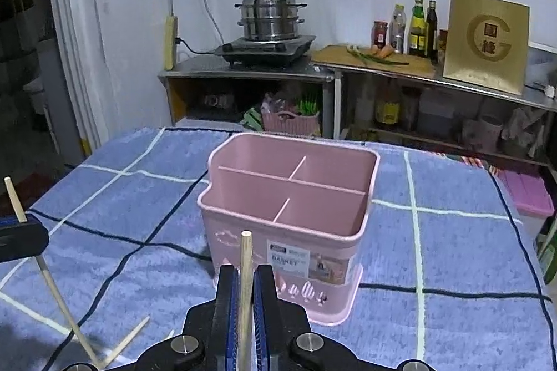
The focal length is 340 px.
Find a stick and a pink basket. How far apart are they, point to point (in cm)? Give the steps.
Stick: at (245, 274), depth ≈ 11.7 cm
Pink basket: at (282, 122), depth ≈ 129.8 cm
Difference in the image plane ≈ 33.3 cm
Depth difference = 129.8 − 11.7 = 118.1 cm
Distance = √(difference in the image plane² + depth difference²) = √(33.3² + 118.1²) = 122.7 cm
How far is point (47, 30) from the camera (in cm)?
231.7
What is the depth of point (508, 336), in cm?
23.8
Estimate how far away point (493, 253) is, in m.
0.34
